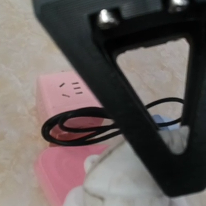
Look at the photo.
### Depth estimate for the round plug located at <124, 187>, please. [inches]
3.6 inches.

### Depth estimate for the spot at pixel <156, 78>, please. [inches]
15.5 inches.

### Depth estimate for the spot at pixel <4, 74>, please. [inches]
13.1 inches.

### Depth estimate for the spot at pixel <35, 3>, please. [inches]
2.8 inches.

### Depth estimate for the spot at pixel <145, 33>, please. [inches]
4.1 inches.

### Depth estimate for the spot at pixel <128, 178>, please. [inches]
3.6 inches.

